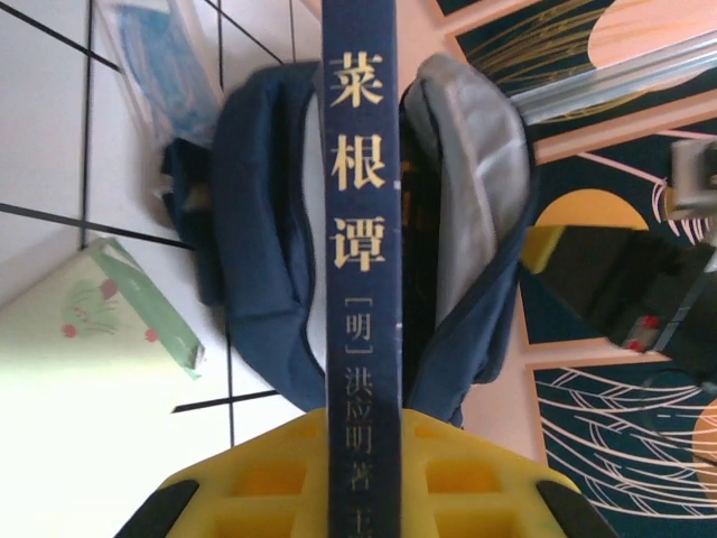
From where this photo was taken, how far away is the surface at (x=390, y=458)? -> 51 mm
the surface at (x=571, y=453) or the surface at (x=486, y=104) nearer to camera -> The surface at (x=486, y=104)
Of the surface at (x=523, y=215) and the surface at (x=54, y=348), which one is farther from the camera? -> The surface at (x=523, y=215)
